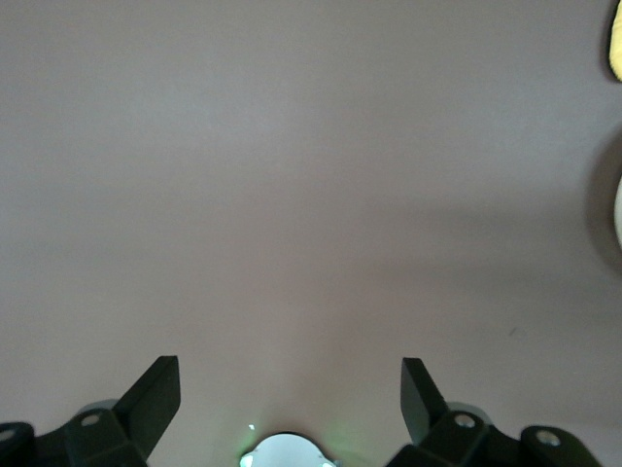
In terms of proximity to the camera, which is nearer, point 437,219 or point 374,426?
point 437,219

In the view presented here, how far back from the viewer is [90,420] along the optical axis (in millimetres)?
103

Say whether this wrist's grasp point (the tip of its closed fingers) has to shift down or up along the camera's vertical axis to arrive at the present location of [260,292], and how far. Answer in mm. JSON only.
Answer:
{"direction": "down", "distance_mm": 36}

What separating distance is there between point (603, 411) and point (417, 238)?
47.7cm

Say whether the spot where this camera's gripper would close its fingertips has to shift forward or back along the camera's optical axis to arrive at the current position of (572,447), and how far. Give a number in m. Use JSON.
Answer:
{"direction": "back", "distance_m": 0.071}

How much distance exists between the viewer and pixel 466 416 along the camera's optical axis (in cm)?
10.5

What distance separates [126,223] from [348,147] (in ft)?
1.349

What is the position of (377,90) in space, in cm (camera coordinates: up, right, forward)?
(23.0, 10.0, 58.9)

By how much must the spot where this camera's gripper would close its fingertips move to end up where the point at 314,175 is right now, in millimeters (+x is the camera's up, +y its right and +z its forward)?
(165, 11, 461)

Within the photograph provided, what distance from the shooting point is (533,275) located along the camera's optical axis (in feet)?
2.097

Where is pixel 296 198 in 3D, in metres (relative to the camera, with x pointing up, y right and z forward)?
(0.065, -0.029, 0.636)

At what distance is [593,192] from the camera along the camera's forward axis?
0.602m

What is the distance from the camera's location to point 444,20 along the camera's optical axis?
22.07 inches

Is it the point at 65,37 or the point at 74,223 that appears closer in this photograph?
the point at 65,37

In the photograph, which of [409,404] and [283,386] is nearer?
[409,404]

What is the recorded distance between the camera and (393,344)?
684 millimetres

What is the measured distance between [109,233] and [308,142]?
0.393 meters

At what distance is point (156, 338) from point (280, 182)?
0.383m

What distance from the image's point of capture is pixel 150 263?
68.1 centimetres

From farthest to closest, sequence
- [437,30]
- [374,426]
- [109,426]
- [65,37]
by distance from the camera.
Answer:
1. [374,426]
2. [65,37]
3. [437,30]
4. [109,426]

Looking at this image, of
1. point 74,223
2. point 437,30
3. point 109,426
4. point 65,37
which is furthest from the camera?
point 74,223

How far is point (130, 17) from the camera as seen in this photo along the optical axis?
590 mm

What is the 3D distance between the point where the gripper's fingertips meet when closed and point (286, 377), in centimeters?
58.7

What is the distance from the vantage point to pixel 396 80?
0.584 metres

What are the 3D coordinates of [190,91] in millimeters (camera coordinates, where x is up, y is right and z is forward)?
(237, -202, 609)

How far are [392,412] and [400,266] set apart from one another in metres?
0.291

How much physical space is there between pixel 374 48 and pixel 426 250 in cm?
33.4
